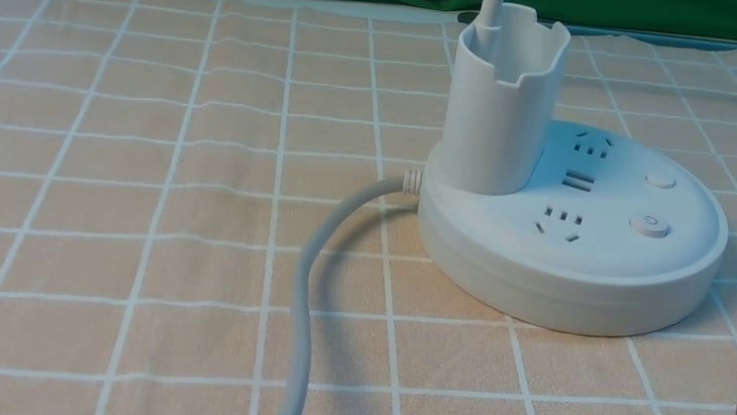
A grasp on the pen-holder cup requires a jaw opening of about 41 millimeters.
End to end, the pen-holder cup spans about 76 millimeters.
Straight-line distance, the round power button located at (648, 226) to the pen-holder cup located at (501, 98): 80 millimeters.
